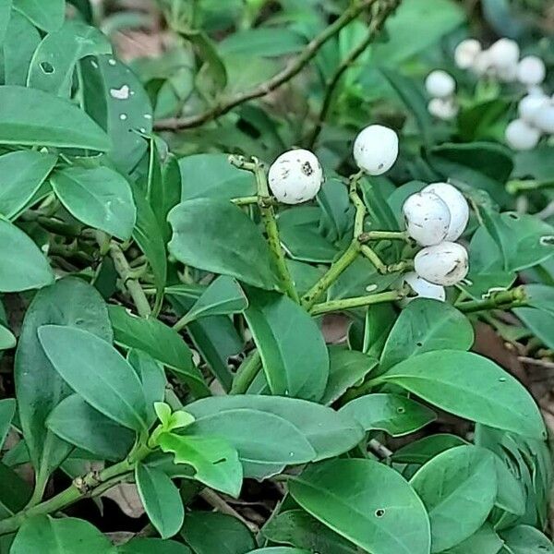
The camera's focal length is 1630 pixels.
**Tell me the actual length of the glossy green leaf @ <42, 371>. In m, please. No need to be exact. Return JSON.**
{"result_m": 0.03}

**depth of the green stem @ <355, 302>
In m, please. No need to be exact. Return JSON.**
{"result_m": 0.23}

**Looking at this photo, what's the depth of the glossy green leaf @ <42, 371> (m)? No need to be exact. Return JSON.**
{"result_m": 0.22}

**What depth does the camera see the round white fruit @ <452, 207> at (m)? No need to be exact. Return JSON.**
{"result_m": 0.23}

